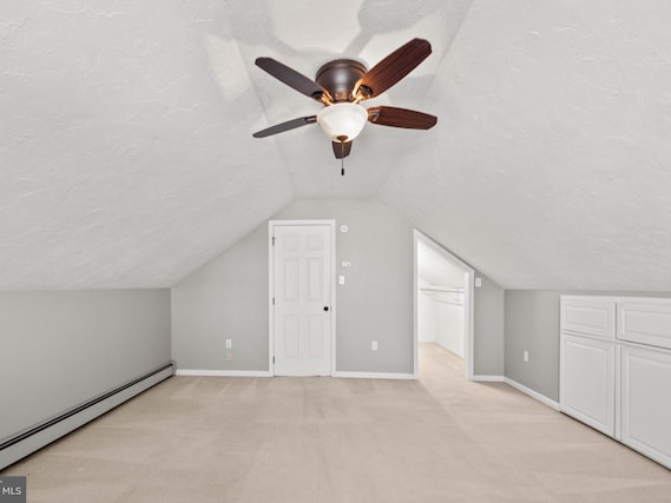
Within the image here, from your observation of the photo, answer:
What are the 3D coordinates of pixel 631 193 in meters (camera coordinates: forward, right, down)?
(1.73, 1.48, -0.29)

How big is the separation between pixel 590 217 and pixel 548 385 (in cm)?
225

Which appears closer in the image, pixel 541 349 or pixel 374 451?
pixel 374 451

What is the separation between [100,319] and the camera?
3.10 metres

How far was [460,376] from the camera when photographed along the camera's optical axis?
440 centimetres

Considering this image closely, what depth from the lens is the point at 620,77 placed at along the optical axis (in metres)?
1.31

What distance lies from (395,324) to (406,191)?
176cm

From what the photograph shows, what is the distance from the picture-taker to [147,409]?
3.22 metres

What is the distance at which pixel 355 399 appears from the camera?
354 cm

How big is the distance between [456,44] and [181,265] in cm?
339

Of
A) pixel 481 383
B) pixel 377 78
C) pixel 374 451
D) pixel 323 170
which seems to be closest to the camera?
pixel 377 78

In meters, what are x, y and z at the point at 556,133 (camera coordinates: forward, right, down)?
(1.71, 1.10, -0.59)

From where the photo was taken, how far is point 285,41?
1.61 meters

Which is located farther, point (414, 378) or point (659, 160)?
point (414, 378)

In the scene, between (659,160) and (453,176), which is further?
(453,176)

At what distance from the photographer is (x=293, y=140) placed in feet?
8.85

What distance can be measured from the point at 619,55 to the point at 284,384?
13.0 feet

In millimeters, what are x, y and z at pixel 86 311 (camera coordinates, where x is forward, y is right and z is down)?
(2919, -2250, 544)

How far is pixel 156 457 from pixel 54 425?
2.98 ft

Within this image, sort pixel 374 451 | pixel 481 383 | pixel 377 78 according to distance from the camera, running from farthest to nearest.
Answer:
pixel 481 383, pixel 374 451, pixel 377 78

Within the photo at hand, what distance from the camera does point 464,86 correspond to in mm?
1868

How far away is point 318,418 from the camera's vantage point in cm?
306

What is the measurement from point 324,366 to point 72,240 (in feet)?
10.4
